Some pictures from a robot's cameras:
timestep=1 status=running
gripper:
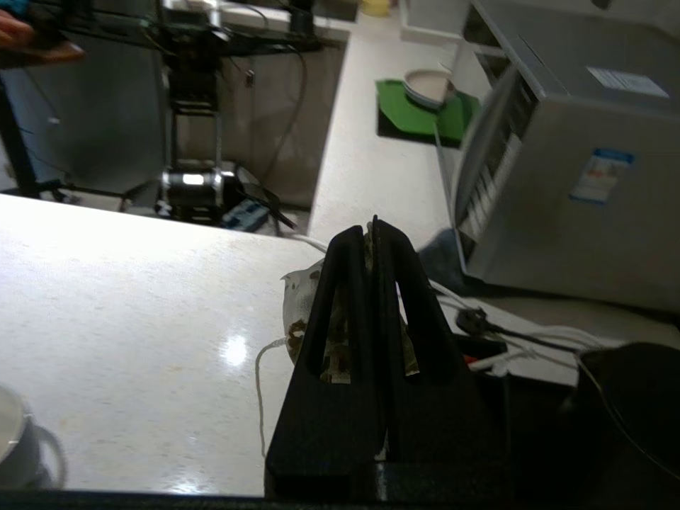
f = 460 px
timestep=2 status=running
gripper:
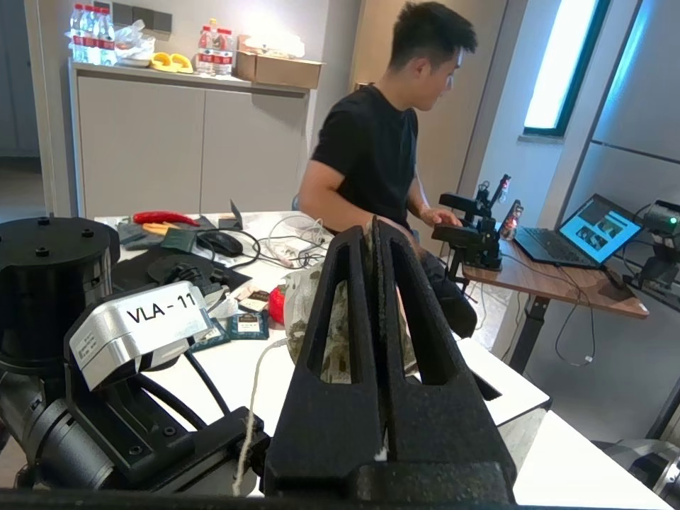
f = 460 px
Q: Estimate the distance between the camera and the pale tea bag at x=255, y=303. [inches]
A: 35.6
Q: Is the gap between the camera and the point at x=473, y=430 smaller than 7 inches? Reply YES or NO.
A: YES
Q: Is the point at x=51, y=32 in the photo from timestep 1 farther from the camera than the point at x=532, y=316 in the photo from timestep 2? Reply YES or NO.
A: NO
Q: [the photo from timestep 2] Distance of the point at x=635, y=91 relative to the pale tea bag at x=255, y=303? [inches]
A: 62.1
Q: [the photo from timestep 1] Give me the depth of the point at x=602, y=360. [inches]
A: 13.5
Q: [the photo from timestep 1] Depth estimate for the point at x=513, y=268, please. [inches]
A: 24.2
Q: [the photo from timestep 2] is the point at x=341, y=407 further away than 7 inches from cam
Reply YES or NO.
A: NO
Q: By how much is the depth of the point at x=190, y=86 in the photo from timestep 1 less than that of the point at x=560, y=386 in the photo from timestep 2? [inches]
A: 18.8
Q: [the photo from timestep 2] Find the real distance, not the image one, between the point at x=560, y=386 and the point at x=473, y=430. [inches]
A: 77.1
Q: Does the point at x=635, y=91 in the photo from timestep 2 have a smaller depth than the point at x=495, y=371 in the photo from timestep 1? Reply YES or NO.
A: NO
